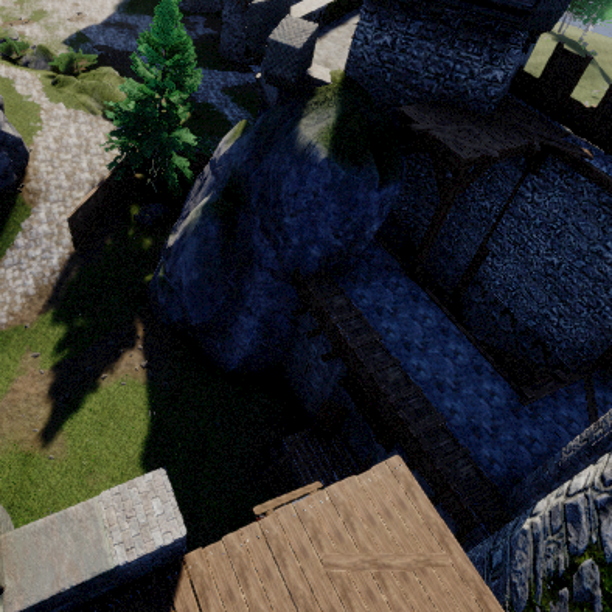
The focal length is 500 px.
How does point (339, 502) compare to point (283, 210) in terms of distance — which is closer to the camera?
point (339, 502)

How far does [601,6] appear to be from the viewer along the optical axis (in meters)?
54.9

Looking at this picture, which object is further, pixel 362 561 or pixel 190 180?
pixel 190 180

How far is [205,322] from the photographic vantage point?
20661 millimetres

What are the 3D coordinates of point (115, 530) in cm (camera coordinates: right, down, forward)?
(-262, 302, 674)

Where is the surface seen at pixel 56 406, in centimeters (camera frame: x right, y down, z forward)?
(-987, 392, 1877)

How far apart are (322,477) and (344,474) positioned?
0.80m

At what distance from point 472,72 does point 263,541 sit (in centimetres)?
1424

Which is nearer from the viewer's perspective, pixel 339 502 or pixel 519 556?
pixel 339 502

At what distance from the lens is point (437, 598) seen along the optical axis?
809 cm

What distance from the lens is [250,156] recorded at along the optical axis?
62.4ft

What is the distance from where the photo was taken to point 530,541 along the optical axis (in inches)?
384

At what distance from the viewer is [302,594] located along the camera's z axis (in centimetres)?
771

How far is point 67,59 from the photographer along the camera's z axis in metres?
30.2

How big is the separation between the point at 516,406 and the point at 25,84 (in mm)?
31691

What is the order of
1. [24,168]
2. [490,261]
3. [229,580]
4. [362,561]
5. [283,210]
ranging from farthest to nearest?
[24,168] → [490,261] → [283,210] → [362,561] → [229,580]

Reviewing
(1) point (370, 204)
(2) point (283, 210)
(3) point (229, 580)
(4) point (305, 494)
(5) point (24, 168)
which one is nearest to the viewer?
(3) point (229, 580)

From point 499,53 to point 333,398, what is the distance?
11947 millimetres

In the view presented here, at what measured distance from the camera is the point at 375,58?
53.9 feet

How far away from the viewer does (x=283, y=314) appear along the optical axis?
1870cm

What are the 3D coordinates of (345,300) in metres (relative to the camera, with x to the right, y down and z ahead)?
(1.20, -0.25, 16.99)

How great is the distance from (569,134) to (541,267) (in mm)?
4321

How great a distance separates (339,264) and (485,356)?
532 cm
